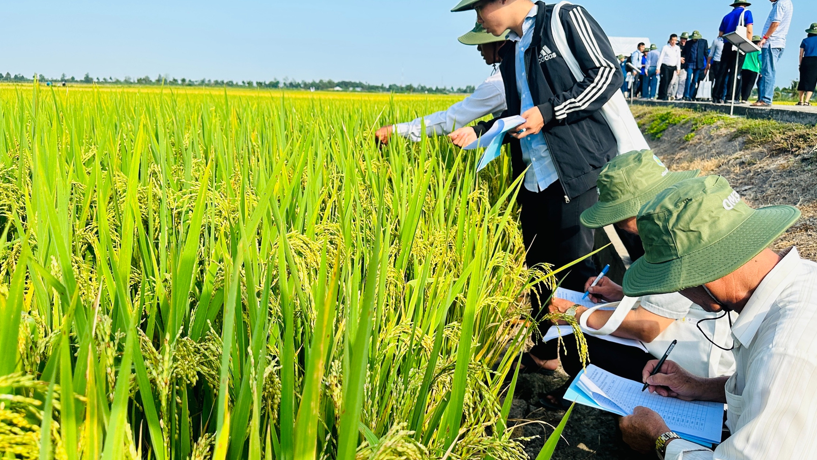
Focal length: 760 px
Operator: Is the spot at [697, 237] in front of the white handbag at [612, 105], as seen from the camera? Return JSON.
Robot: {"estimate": true}
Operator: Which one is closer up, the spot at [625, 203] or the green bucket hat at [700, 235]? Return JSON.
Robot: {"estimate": "green bucket hat at [700, 235]"}
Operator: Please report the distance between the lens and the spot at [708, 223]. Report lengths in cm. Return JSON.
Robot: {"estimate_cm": 140.7}
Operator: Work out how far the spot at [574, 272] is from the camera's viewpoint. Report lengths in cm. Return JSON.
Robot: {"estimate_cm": 253.4}
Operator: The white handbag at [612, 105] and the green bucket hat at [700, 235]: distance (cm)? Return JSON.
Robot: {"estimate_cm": 111.9}
